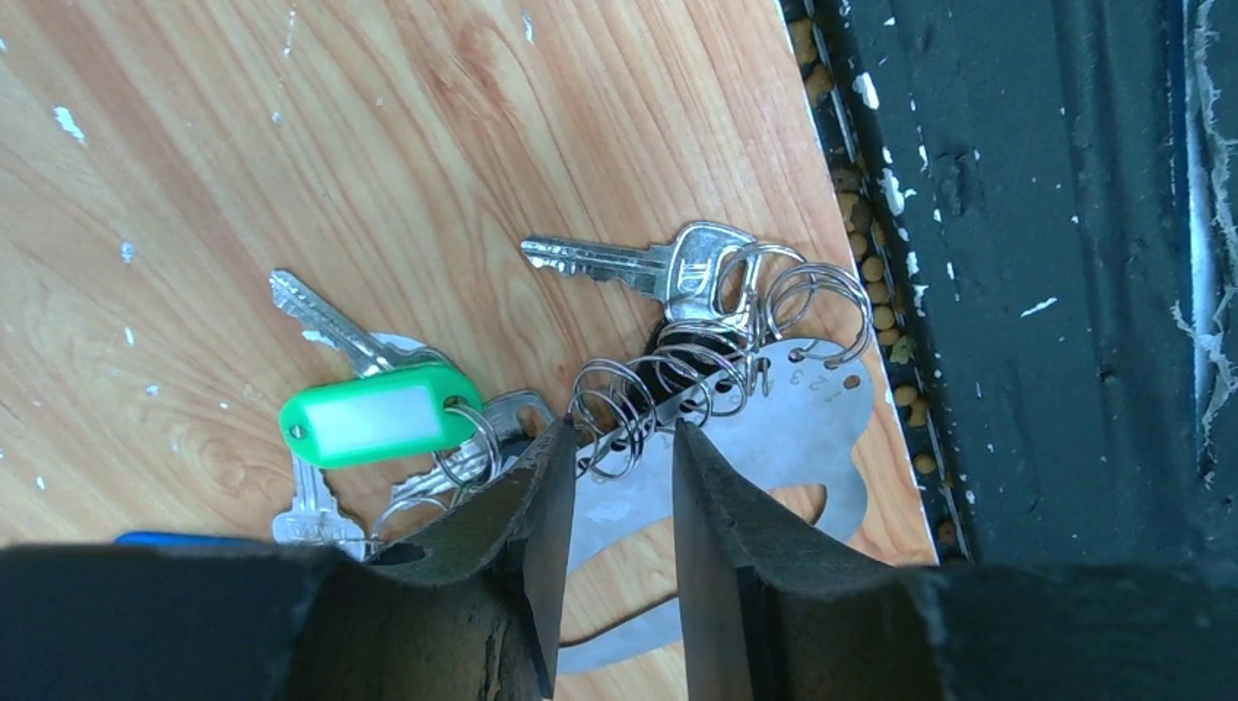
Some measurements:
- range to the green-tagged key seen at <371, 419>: 152 mm
